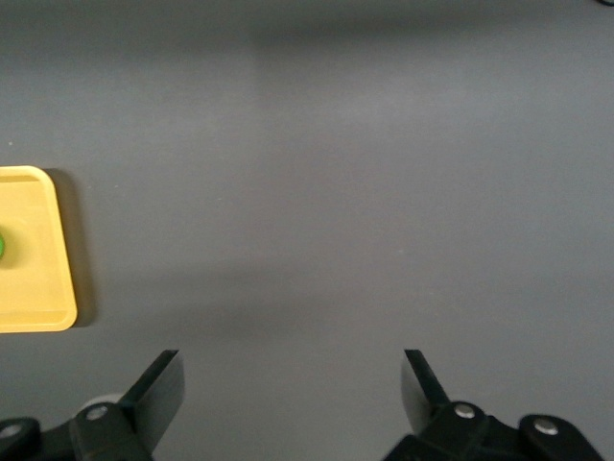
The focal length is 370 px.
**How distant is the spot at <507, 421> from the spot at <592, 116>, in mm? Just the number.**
508

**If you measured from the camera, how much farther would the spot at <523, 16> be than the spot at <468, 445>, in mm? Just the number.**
418

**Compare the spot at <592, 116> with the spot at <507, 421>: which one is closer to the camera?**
spot at <592, 116>

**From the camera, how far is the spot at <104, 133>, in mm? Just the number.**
559

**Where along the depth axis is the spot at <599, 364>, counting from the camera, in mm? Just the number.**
608

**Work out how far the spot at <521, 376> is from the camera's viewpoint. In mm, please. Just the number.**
618

